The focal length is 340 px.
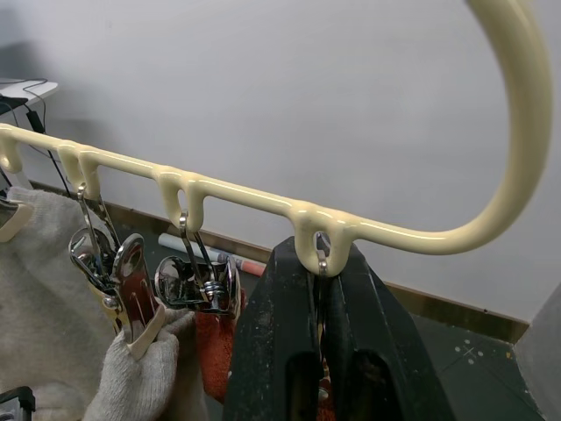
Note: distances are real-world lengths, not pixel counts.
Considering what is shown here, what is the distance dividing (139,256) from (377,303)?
7.6 centimetres

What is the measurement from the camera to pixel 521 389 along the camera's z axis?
2.753ft

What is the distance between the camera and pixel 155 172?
0.09 meters

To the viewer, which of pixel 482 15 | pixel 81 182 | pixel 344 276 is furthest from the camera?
pixel 81 182

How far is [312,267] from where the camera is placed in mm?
77

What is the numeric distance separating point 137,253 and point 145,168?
0.104 feet

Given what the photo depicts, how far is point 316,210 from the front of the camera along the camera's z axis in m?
0.07

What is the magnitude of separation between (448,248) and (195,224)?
0.06m

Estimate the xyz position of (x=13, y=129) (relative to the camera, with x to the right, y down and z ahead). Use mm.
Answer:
(-89, -27, 113)

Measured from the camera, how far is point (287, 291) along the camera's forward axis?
0.07 meters

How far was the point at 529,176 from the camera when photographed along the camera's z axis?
60mm

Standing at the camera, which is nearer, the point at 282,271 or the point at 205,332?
the point at 282,271

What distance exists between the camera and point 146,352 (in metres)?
0.11

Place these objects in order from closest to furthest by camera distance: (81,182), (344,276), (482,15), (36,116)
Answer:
(482,15), (344,276), (81,182), (36,116)

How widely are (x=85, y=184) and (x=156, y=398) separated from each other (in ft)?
0.22

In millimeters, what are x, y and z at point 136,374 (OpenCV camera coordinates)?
(-44, 50, 102)

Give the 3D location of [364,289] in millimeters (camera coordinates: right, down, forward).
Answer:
(17, 17, 71)

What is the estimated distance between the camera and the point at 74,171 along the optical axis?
101 millimetres

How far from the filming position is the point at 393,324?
2.54 inches

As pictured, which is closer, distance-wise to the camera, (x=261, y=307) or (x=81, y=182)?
(x=261, y=307)

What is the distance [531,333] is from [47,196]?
1.09m

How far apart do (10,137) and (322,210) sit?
10.9 cm

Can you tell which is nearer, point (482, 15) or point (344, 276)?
point (482, 15)
